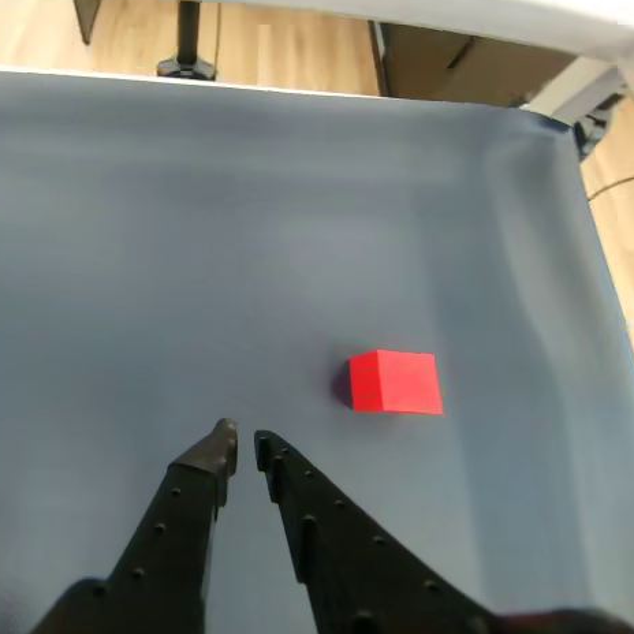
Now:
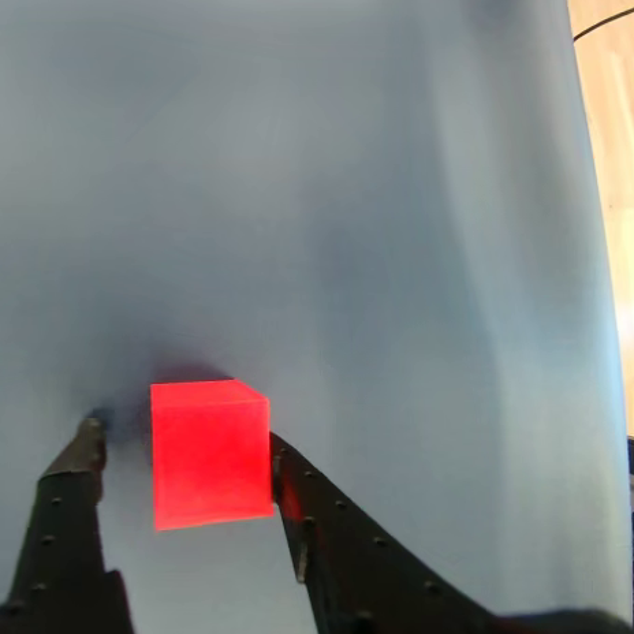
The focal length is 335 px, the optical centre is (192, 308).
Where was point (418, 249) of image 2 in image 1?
[498, 284]
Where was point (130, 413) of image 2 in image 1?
[311, 358]
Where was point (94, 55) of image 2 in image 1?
[305, 159]
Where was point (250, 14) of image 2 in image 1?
[391, 145]
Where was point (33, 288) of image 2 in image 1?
[262, 276]
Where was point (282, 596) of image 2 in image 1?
[408, 510]
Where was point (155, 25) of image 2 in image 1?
[338, 147]
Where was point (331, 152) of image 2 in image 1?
[439, 221]
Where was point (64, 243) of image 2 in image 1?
[281, 254]
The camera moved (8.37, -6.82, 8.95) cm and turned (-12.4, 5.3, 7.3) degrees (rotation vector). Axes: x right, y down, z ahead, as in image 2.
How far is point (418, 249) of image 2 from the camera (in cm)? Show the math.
In image 1: (498, 284)
Lens distortion: small
With the camera's turn undone = (498, 284) rotated by (12.4, -5.3, -7.3) degrees = (449, 177)
Shift in y = 177 - 249 = -72 px
Pixels from centre = 177 - 308 = -131 px
Depth = (focal length * move down - pixels from centre * move ahead) / shift = (335 * (-6.82) - (-131) * 8.95) / (-72) = (-2284.7 - (-1172.45)) / (-72) = -1112.25 / (-72) = 15.4 cm
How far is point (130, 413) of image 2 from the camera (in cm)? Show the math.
In image 1: (311, 358)
Lens distortion: small
With the camera's turn undone = (311, 358) rotated by (12.4, -5.3, -7.3) degrees = (277, 272)
Shift in x = 277 - 130 = 147 px
Pixels from centre = 277 - 192 = 85 px
Depth = (focal length * move right - pixels from centre * move ahead) / shift = (335 * 8.37 - 85 * 8.95) / 147 = (2803.95 - 760.75) / 147 = 2043.2 / 147 = 13.9 cm
